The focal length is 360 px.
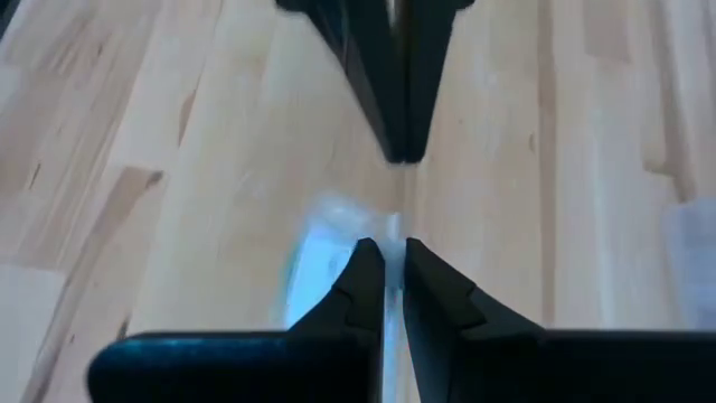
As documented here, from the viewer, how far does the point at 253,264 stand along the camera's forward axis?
22.9 centimetres

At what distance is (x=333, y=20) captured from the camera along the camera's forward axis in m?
0.104

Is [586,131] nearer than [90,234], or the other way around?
[90,234]

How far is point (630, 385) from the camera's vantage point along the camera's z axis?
3.5 cm

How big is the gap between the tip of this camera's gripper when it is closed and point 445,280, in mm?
33

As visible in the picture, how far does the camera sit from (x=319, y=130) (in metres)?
0.263

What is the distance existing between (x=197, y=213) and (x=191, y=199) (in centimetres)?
1.0

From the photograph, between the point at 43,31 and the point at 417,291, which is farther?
the point at 43,31

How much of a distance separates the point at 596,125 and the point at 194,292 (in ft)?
1.059

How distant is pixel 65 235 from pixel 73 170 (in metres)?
0.043

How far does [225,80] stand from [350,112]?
0.095m

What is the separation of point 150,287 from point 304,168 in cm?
12.1

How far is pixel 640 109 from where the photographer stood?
30.0 cm

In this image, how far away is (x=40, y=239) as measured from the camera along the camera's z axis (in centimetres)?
22.0

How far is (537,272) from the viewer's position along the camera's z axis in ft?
0.816

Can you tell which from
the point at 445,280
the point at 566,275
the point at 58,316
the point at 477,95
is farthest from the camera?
the point at 477,95

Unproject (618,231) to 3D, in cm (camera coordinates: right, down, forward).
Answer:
(19.3, 2.4, 26.6)

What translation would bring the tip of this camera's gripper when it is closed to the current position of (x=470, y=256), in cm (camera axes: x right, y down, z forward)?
(6.6, 2.1, 13.8)

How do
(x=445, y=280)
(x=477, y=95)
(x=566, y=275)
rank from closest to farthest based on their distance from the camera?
(x=445, y=280)
(x=566, y=275)
(x=477, y=95)

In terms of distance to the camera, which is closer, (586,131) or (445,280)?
(445,280)

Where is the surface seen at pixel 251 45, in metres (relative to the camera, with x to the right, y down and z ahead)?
(-0.081, -0.117, 0.276)

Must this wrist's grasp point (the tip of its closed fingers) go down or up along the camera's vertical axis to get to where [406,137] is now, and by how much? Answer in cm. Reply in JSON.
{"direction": "up", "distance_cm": 3.4}

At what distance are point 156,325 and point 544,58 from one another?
0.348 metres

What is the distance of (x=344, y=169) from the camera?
0.256m

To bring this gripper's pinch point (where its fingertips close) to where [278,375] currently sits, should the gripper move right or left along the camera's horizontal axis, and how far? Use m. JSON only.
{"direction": "left", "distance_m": 0.018}

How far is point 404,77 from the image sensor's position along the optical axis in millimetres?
93

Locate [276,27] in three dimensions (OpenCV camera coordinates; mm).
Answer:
(-63, -134, 283)
